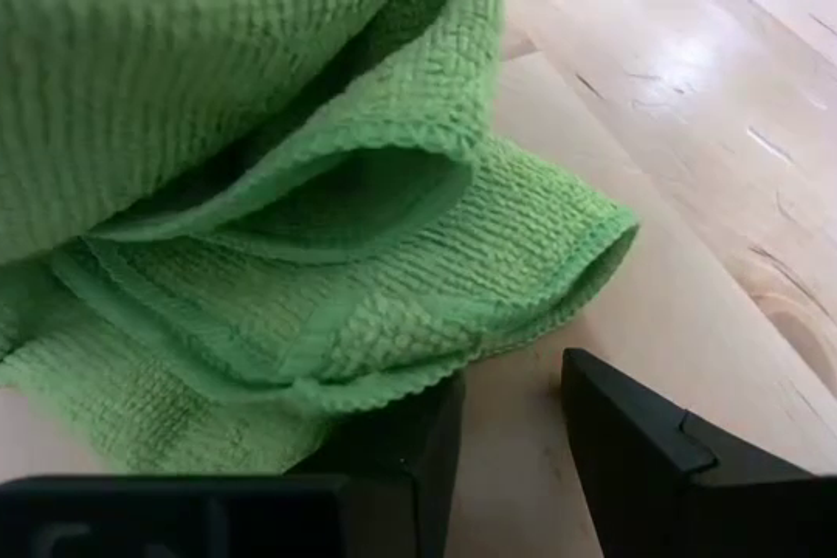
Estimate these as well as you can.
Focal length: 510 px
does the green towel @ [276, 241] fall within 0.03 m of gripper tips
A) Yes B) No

B) No

